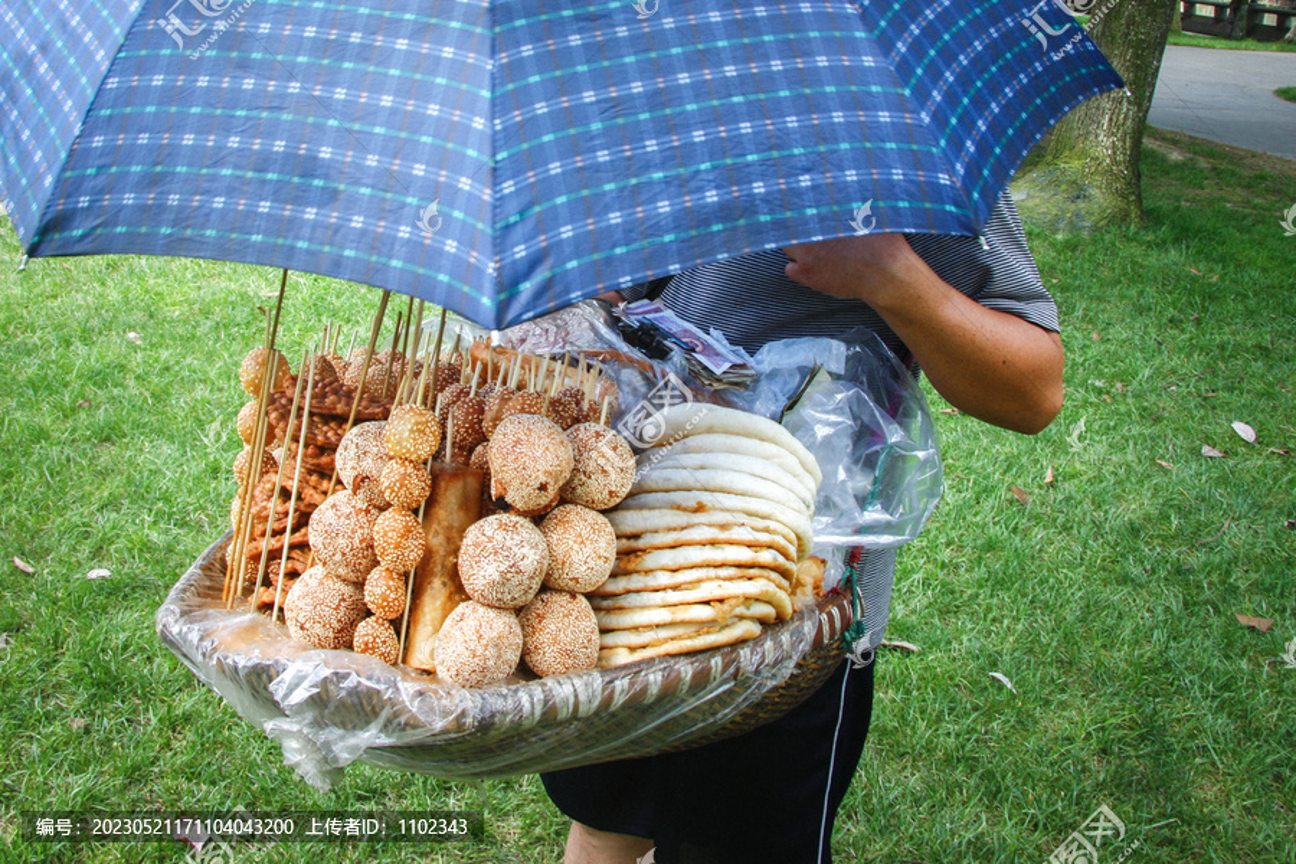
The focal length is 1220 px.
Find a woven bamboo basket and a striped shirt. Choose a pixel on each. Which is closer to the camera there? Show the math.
Woven bamboo basket: pixel (497, 714), depth ≈ 94.7 cm
Striped shirt: pixel (817, 314), depth ≈ 131.7 cm
Comparison: 94.7 < 131.7
Answer: woven bamboo basket
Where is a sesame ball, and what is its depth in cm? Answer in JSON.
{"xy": [529, 462], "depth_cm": 101.2}
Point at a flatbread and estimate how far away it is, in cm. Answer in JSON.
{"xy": [702, 595], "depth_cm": 103.4}
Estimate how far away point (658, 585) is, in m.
1.06
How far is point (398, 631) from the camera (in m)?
1.06
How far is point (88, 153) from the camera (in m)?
0.90
